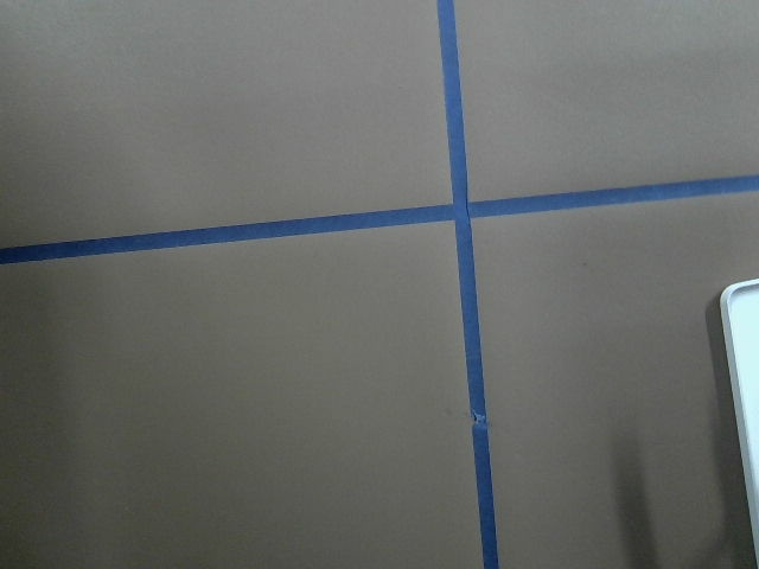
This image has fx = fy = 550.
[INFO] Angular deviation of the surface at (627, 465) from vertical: 90 degrees
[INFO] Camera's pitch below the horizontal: 85 degrees
